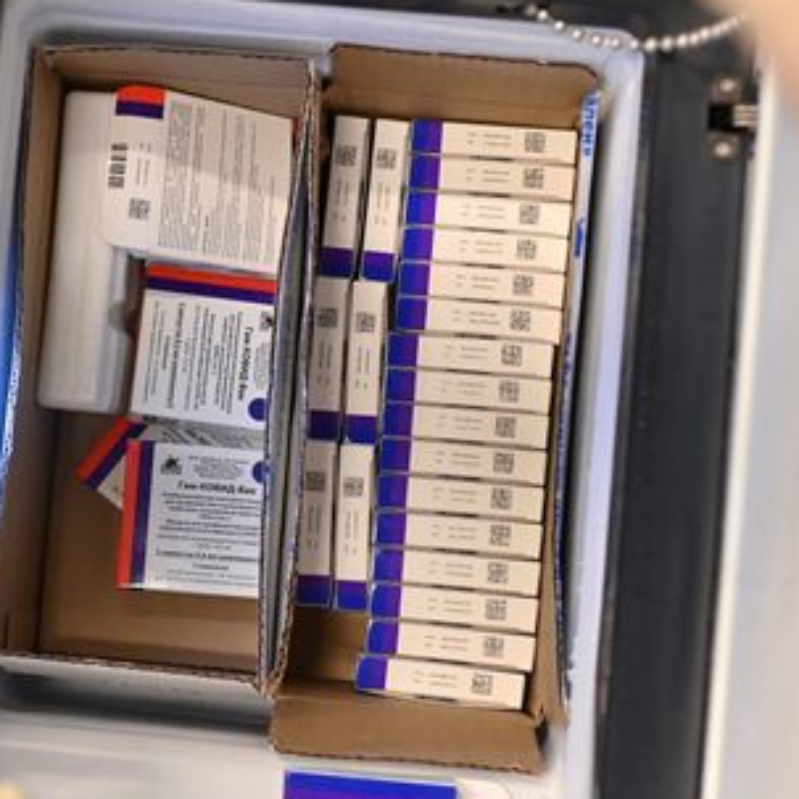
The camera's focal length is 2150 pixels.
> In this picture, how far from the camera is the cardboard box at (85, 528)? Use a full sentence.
From the viewpoint of this photo, the cardboard box at (85, 528) is 1.025 meters away.
